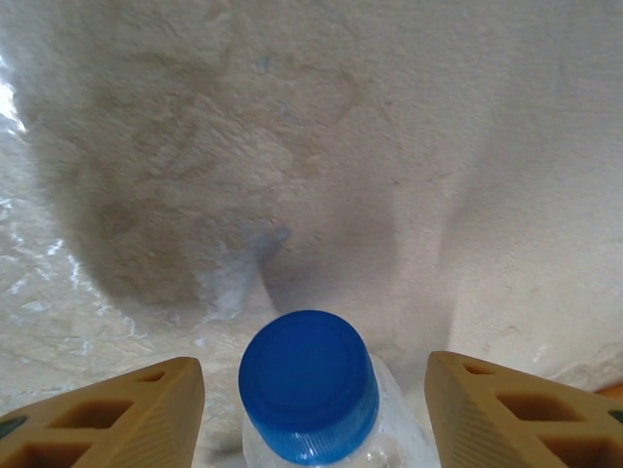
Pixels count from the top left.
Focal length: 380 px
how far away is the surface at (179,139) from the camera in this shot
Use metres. 0.066 metres
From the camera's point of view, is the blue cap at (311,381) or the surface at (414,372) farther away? the surface at (414,372)
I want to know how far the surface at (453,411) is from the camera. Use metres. 0.077 metres
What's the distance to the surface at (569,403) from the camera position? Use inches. 2.6 inches
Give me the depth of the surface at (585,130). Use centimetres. 8.9 centimetres
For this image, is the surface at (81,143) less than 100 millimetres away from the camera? yes
